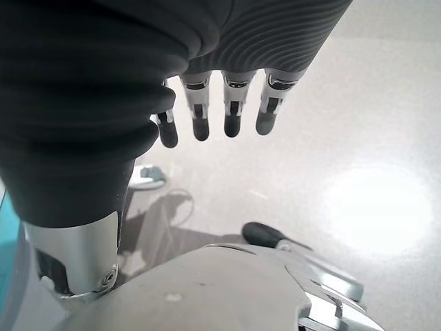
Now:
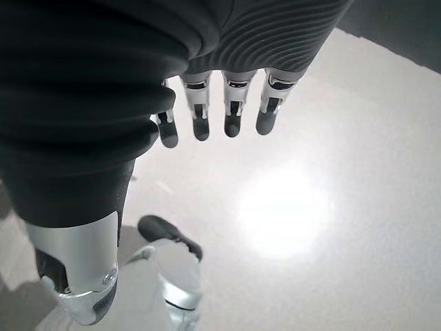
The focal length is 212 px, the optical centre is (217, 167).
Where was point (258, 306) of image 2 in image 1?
[394, 315]
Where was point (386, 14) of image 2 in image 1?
out of view
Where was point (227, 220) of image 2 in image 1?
[335, 219]
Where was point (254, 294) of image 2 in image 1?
[386, 300]
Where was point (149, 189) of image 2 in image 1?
[245, 197]
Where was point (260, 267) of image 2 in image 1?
[387, 269]
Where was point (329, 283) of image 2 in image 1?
out of view
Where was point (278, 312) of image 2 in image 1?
[422, 320]
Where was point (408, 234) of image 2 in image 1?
out of view
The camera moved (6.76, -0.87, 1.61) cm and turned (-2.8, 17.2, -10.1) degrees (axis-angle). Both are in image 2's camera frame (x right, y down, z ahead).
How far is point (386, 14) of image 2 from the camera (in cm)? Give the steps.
In image 1: out of view, so can't triangulate
Depth by eye ~ 59.5 cm
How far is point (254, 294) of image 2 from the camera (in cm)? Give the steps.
In image 1: (386, 300)
Lens distortion: small
With the camera's turn undone = (386, 300) rotated by (2.8, -17.2, 10.1) degrees = (278, 286)
Parallax in x = 278 - 254 = 24 px
Pixels from centre = 278 - 217 = 61 px
Depth = (focal length * move right - pixels from centre * move ahead) / parallax = (212 * 6.76 - 61 * 1.61) / 24 = (1433.12 - 98.21) / 24 = 1334.91 / 24 = 55.6 cm
